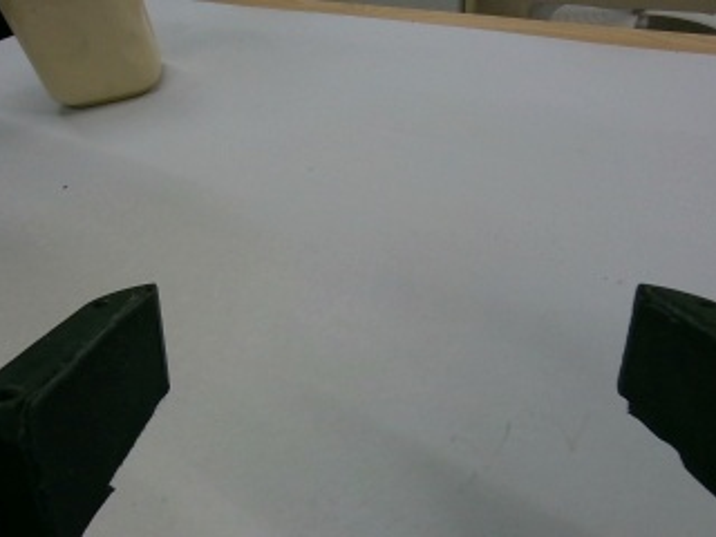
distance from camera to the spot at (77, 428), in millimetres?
64 millimetres

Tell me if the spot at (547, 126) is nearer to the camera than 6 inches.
No

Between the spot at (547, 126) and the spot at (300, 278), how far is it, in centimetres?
17.1 centimetres

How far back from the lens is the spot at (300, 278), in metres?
0.206 metres

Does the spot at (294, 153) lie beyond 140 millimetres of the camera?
Yes

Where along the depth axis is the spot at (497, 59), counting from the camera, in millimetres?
348 millimetres

